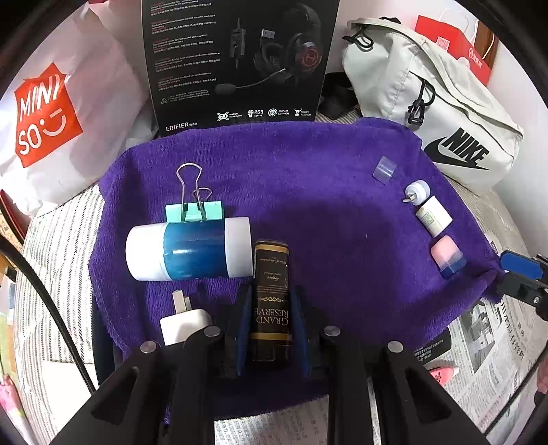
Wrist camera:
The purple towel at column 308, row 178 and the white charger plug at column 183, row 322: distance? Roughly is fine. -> 16 centimetres
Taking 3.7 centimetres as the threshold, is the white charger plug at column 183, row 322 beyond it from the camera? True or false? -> True
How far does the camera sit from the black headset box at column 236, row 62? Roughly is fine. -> 16 centimetres
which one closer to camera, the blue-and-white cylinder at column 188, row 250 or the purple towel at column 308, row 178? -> The blue-and-white cylinder
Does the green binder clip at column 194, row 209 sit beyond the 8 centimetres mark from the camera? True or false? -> True
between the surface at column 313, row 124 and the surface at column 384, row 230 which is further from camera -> The surface at column 313, row 124
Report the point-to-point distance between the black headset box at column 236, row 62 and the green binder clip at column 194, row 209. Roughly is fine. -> 17 centimetres
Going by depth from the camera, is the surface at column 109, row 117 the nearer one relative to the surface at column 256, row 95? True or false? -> True
